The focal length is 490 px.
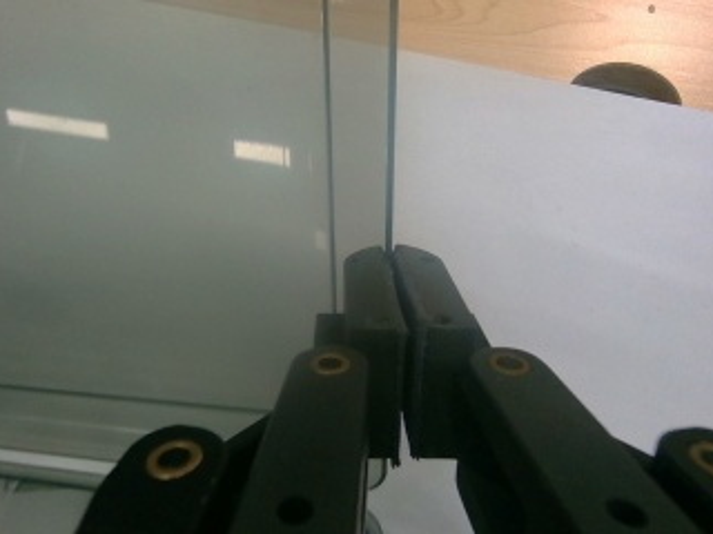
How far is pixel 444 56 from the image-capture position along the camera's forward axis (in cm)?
25.4

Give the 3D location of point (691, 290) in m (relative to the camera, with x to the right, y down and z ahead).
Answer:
(0.117, 0.008, 0.171)

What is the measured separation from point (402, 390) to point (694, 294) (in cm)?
14.3

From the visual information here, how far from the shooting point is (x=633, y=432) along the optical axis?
0.510 feet

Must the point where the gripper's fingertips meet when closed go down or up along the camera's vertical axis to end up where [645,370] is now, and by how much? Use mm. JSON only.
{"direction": "down", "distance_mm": 26}

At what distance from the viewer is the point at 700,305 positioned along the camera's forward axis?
169 mm

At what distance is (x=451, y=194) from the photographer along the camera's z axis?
0.646 feet

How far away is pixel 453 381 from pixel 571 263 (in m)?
0.122

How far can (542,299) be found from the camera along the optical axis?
0.577 feet

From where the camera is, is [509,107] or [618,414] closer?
[618,414]

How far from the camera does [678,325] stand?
0.548 ft

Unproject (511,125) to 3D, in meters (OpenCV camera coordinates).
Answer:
(0.066, -0.060, 0.207)

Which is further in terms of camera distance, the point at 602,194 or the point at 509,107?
the point at 509,107

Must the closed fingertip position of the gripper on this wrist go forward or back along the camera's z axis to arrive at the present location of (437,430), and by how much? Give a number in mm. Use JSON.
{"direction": "back", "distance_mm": 34}

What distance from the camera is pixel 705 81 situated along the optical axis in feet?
0.754

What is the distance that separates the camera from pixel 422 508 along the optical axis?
153 millimetres

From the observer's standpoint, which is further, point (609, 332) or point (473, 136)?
point (473, 136)

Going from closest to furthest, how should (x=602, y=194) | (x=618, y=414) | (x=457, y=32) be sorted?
1. (x=618, y=414)
2. (x=602, y=194)
3. (x=457, y=32)

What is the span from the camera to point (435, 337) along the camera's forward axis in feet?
0.257

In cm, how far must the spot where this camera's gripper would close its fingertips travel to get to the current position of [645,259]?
11.9

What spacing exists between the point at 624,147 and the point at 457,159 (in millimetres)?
66

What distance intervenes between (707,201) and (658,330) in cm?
5.7

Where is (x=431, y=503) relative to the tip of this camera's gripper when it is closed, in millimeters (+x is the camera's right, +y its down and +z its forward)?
(18, 67, 41)

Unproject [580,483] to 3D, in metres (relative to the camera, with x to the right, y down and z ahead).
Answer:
(0.023, 0.022, 0.050)

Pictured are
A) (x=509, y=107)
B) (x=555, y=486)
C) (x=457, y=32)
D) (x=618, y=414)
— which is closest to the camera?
(x=555, y=486)

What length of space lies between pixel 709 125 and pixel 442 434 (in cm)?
19.2

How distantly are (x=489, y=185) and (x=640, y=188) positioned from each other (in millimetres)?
57
